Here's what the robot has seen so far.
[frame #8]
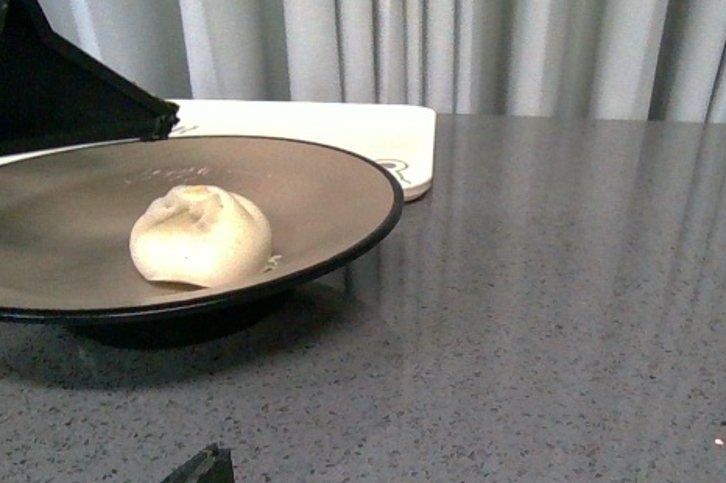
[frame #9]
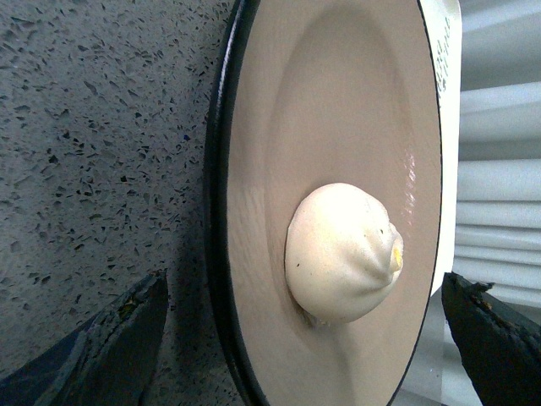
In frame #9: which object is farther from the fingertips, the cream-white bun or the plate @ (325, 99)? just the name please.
the plate
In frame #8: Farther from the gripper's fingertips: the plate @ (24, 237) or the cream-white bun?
the plate
